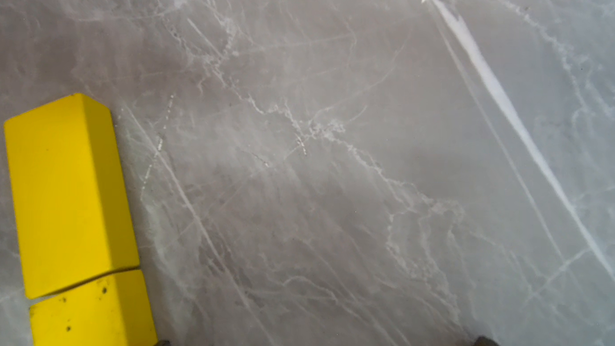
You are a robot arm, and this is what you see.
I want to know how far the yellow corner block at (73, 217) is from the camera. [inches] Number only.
4.0
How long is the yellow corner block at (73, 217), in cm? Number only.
6.1
